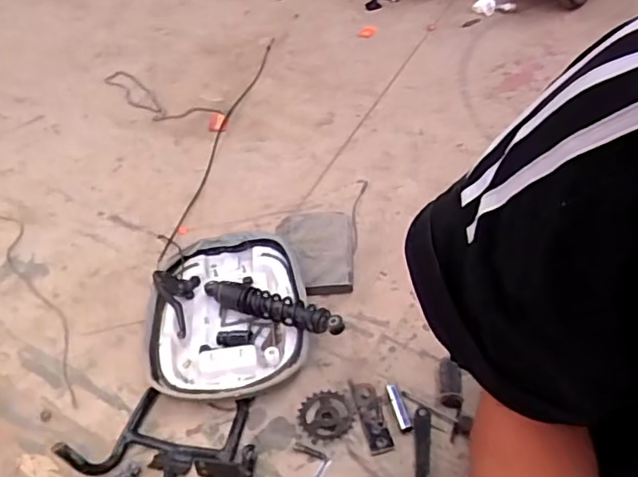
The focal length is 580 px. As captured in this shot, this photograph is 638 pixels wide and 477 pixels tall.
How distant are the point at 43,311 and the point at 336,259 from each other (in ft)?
1.786

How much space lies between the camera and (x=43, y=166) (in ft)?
4.525

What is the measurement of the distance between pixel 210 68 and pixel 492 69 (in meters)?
0.821

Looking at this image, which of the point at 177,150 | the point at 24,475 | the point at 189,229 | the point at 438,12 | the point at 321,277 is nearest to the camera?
the point at 24,475

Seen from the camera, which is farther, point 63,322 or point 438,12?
point 438,12

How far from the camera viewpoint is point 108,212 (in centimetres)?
125.6

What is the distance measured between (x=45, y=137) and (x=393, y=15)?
1.177 metres

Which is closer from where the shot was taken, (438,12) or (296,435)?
(296,435)

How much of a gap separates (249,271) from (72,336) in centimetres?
32.8

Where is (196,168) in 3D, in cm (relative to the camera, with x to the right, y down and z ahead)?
(-28.9, -16.6, 136.4)

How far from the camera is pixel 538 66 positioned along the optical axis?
1.632 metres

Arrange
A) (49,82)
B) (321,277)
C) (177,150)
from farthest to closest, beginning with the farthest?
(49,82) → (177,150) → (321,277)

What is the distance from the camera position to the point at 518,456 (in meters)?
0.367

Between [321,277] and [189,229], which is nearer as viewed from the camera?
[321,277]

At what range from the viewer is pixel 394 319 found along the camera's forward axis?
99.7 cm

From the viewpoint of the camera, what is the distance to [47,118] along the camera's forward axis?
1.547 metres

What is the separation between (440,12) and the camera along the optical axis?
6.362 ft

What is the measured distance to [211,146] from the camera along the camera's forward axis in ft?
4.726

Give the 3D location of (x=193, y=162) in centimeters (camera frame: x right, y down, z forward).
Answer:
(-30.1, -18.4, 138.8)

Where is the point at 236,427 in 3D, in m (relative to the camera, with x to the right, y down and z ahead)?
(-0.120, 0.277, 0.843)

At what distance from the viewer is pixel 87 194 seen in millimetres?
1301

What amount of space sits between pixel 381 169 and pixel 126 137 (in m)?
0.672

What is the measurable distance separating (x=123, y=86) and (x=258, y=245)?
0.871m
